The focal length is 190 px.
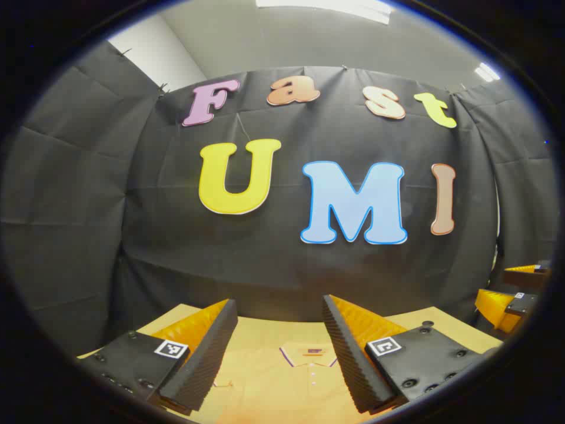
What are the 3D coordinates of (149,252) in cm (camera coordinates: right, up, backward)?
(-64.3, -21.8, -72.8)

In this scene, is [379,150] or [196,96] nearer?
[379,150]

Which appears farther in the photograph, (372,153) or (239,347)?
(372,153)

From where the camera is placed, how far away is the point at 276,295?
0.66m

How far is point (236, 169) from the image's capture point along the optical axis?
768mm

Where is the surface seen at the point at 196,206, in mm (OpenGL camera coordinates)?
(-366, 29, -741)

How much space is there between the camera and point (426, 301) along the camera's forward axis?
23.07 inches

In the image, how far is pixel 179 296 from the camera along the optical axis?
27.20 inches

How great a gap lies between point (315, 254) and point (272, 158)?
462mm

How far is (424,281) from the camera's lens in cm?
60.2

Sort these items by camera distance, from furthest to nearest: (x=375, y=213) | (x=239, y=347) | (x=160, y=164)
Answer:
(x=160, y=164) → (x=375, y=213) → (x=239, y=347)

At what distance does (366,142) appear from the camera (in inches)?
27.21

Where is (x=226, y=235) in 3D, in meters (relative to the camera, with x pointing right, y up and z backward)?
(-0.219, -0.105, -0.705)

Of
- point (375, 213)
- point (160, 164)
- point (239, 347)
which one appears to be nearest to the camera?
point (239, 347)

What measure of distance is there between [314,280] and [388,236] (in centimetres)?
33.9

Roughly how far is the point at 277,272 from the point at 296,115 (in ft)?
2.54

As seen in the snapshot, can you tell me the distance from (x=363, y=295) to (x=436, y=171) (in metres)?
0.69

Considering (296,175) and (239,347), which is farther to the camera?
(296,175)

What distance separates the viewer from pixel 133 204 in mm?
776

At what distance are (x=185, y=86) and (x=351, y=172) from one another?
1302mm

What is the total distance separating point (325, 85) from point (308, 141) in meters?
0.45

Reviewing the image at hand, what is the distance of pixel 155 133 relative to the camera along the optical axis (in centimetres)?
85.8

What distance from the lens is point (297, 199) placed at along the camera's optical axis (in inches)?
27.67
